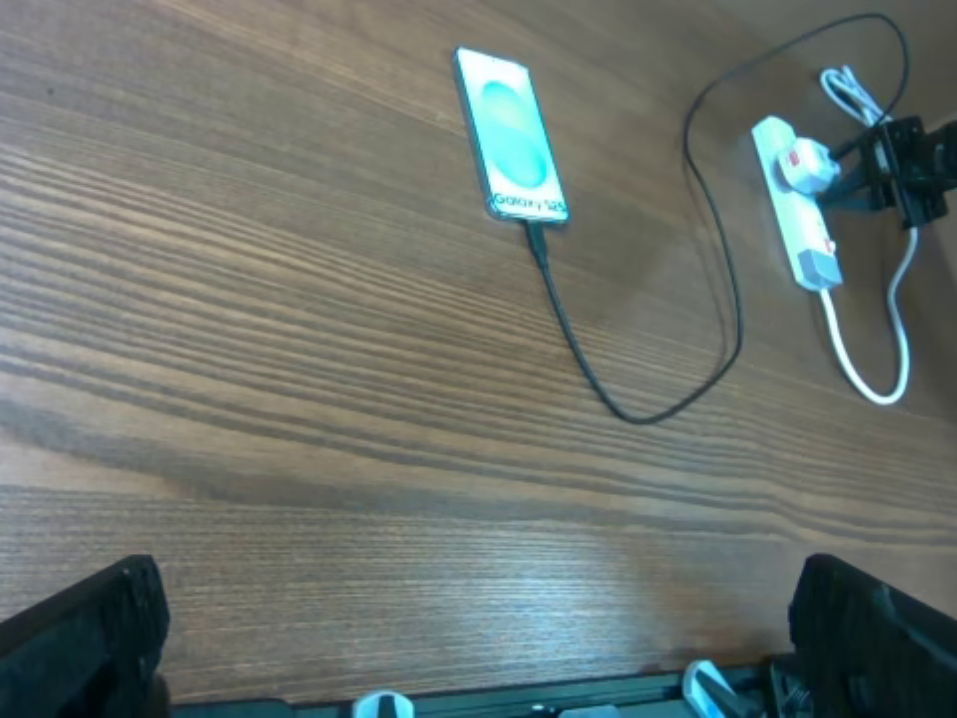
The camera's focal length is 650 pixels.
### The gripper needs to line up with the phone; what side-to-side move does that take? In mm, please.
right by 14

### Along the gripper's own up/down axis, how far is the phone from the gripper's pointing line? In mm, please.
up by 29

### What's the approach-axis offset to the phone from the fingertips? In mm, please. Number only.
447

